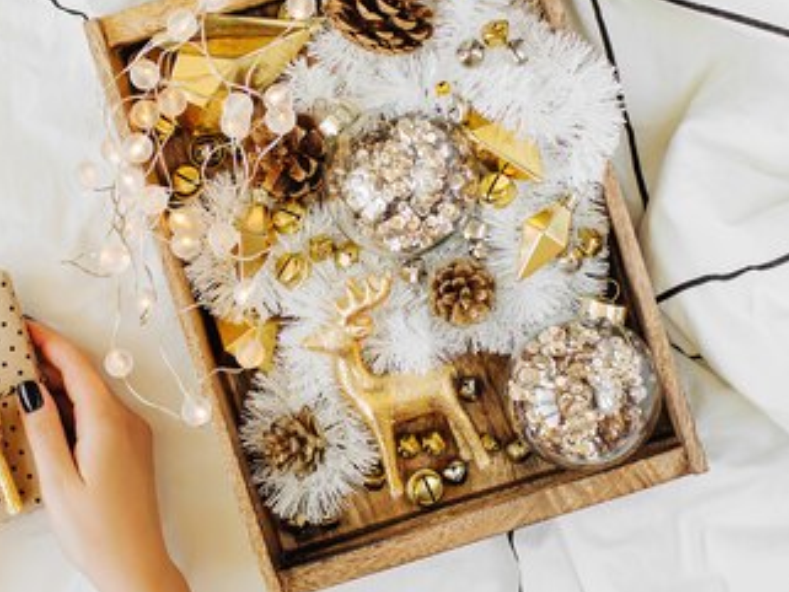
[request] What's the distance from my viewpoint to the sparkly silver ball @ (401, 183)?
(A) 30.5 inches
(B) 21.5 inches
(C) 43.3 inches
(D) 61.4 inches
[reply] (C)
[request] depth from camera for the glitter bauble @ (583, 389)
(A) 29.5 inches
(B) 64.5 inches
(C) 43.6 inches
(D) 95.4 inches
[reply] (C)
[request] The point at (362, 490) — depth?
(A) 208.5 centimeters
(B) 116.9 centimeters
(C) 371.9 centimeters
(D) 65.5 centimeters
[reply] (B)
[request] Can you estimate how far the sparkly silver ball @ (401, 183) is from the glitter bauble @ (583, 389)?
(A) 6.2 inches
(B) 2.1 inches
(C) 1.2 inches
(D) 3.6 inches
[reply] (A)
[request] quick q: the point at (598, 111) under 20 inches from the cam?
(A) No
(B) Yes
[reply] (A)
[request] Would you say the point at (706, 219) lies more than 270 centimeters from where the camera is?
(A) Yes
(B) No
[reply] (B)
